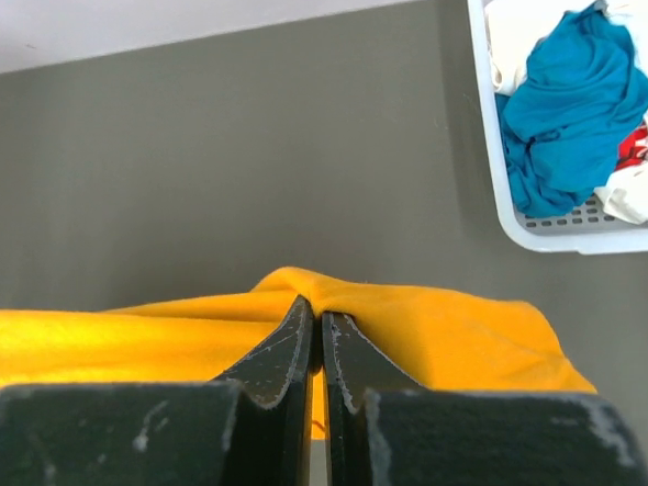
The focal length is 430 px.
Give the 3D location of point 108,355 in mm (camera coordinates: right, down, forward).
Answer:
(-75, 39, 150)

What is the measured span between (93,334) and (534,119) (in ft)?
1.32

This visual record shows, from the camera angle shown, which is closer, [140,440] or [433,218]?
[140,440]

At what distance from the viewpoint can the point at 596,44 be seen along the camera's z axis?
377 mm

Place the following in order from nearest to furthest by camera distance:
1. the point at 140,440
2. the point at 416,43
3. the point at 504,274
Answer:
the point at 140,440 → the point at 504,274 → the point at 416,43

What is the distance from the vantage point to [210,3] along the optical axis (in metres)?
0.57

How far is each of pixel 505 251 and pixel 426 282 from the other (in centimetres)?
9.3

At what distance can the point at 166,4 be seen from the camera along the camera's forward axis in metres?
0.57

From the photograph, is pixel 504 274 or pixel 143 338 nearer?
pixel 143 338

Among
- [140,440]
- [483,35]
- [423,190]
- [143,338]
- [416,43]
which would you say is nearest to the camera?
[140,440]

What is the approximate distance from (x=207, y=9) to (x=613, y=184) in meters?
0.54

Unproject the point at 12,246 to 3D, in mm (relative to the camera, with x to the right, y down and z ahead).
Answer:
(-440, 5, 608)

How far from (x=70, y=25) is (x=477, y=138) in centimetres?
57.2

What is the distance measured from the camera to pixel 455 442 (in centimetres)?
3.1

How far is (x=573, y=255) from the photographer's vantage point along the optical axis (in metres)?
0.46

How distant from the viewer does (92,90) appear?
0.65 metres

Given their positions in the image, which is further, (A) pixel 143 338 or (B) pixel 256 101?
(B) pixel 256 101

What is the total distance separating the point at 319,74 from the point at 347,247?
9.51 inches

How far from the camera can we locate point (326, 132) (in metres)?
0.55

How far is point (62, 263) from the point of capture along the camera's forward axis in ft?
1.92

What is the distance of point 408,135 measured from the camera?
0.53 m

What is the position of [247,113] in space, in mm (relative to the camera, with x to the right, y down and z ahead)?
(-103, -175, 581)

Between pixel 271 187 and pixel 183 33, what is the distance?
279 millimetres
